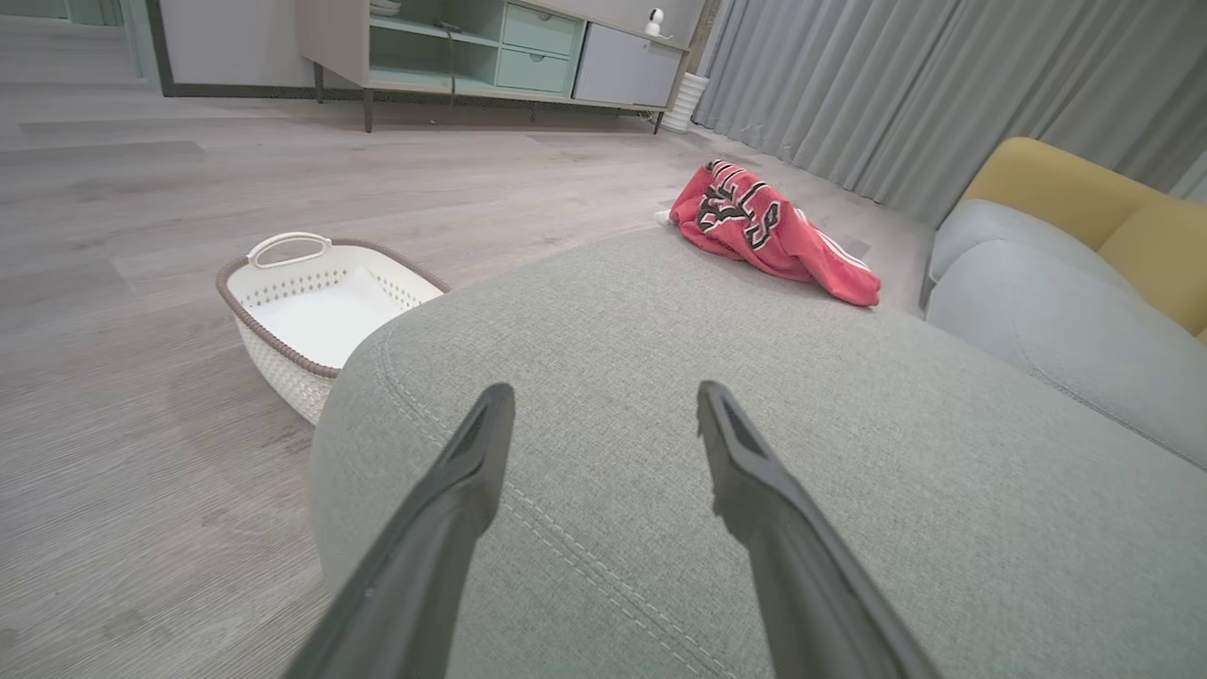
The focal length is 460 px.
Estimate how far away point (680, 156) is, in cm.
268.5
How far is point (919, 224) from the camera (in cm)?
317.2
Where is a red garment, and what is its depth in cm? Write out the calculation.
Location: (739, 220)
Opposite edges: (688, 184), (870, 306)
Size in pixels = √((870 - 688)² + (306 - 184)²) = 219 px
Real size ≈ 22.6 cm
Depth = focal length × real size / size in pixels = 460 × 22.6 / 219 = 47.5 cm
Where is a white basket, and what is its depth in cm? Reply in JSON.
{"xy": [257, 284], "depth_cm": 65.2}
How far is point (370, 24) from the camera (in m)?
1.362
